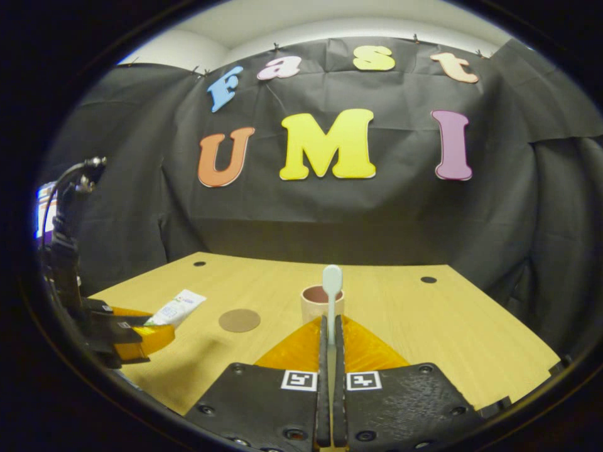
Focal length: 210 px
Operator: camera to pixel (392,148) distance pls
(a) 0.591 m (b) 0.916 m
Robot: (a)
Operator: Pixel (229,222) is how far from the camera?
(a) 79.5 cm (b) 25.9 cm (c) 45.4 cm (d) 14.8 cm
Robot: (a)
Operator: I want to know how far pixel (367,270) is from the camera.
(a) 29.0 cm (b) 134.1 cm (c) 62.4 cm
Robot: (c)
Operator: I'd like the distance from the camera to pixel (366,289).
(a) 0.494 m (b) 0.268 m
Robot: (a)
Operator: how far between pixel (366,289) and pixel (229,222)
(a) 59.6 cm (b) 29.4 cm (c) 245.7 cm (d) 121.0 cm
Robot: (a)
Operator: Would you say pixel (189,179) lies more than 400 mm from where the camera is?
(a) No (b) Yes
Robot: (b)
